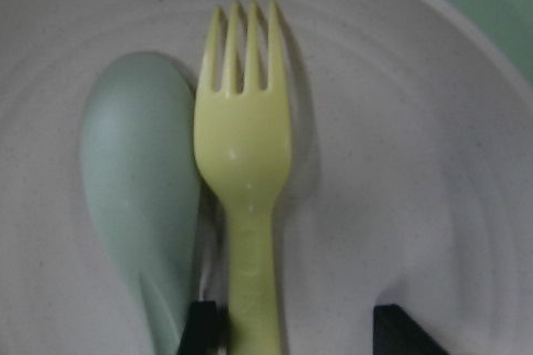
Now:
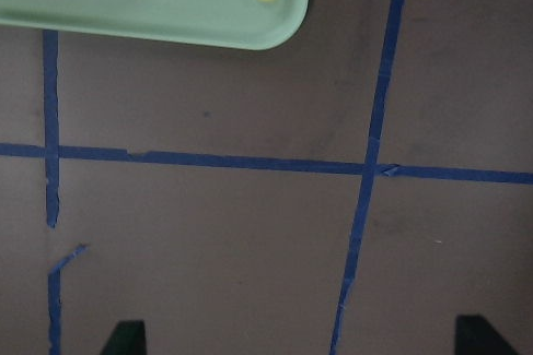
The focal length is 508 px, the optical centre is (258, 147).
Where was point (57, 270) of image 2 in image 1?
out of view
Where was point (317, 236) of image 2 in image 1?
out of view
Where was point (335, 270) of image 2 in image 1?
out of view
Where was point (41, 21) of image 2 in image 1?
out of view
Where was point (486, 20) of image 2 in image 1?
out of view
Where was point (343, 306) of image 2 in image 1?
out of view
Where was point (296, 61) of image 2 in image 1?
out of view
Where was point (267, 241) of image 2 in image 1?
out of view
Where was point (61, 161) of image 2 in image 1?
out of view
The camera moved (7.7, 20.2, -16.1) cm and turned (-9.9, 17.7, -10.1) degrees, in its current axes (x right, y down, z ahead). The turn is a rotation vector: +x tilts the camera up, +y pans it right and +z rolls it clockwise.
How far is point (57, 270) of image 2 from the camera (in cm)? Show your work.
In image 1: out of view, so can't triangulate
Depth ≈ 40.5 cm
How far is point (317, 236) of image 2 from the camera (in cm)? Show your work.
In image 1: out of view, so can't triangulate
Depth ≈ 41.7 cm
